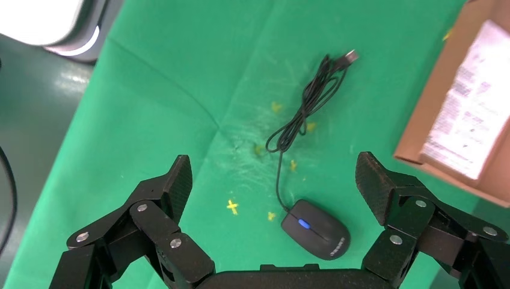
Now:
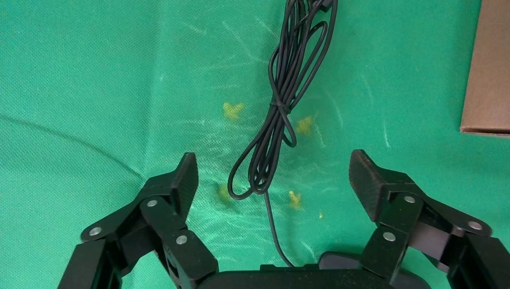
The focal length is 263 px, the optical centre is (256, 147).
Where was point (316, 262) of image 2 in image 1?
[293, 204]
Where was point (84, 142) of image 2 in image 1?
[196, 100]
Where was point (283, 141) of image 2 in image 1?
[298, 132]
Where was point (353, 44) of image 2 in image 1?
[349, 91]
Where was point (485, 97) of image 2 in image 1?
[410, 141]
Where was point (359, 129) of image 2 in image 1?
[338, 137]
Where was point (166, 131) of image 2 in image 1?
[239, 107]
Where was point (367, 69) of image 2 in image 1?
[352, 106]
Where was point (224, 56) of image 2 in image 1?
[280, 77]
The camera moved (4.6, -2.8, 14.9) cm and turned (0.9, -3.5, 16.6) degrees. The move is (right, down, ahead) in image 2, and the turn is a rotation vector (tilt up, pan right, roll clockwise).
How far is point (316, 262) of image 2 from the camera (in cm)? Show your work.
Match in image 1: (293, 204)
Lens distortion: small
With the camera's turn undone = (293, 204) rotated by (-0.9, 3.5, -16.6) degrees = (325, 194)
Shift in y = 194 - 262 = -68 px
Pixels from centre = 194 - 147 = 47 px
Depth = (focal length × move down - pixels from centre × move ahead) / shift = (263 × (-2.8) - 47 × 14.9) / (-68) = (-736.4 - 700.3) / (-68) = -1436.7 / (-68) = 21.1 cm
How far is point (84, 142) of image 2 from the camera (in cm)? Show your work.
Match in image 1: (196, 100)
Lens distortion: small
With the camera's turn undone = (196, 100) rotated by (-0.9, 3.5, -16.6) degrees = (202, 121)
Shift in x = 202 - 84 = 118 px
Pixels from centre = 202 - 256 = -54 px
Depth = (focal length × move right - pixels from centre × move ahead) / shift = (263 × 4.6 - (-54) × 14.9) / 118 = (1209.8 - (-804.6)) / 118 = 2014.4 / 118 = 17.1 cm
